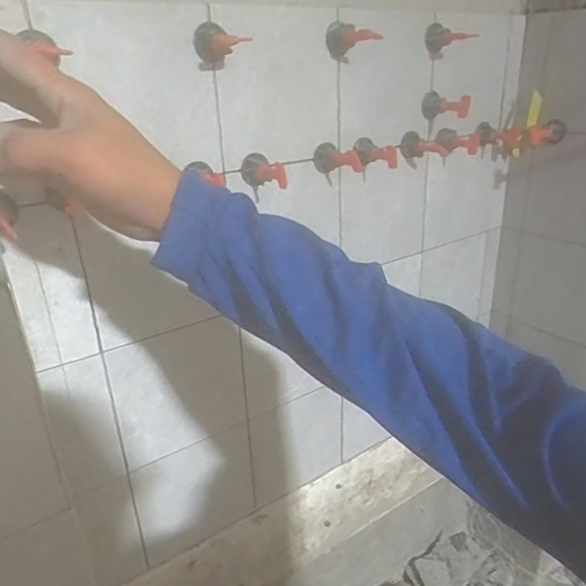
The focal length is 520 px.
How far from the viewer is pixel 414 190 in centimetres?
70.1

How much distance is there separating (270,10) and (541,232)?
1.703ft

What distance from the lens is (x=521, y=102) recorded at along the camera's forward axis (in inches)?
29.34

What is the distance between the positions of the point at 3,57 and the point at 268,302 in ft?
0.64

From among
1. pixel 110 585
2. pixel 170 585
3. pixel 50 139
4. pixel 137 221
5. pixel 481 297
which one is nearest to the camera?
pixel 50 139

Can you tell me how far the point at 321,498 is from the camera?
2.539 feet

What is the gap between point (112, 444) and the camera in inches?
21.46

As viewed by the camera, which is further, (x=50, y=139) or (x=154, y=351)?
(x=154, y=351)

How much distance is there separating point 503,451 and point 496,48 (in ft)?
2.02

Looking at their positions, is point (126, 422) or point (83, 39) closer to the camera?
point (83, 39)

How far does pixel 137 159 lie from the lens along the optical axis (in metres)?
0.30

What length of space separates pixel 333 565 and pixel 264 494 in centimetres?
30.8

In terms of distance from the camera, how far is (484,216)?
0.81 m

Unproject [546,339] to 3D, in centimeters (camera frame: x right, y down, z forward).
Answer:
(40.1, 7.4, 82.2)

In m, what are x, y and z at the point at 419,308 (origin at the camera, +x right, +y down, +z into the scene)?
(0.081, 0.010, 0.333)

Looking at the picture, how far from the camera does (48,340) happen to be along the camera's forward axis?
1.534 ft

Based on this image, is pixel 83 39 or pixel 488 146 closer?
pixel 83 39

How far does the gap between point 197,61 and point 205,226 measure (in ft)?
0.79

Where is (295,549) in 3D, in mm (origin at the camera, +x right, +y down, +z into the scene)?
(3, 384, 775)

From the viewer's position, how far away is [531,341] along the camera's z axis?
2.775 ft

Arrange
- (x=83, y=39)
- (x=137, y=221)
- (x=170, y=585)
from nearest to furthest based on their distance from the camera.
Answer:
1. (x=137, y=221)
2. (x=83, y=39)
3. (x=170, y=585)

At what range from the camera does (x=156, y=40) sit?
45.1 centimetres

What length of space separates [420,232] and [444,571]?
0.68 m
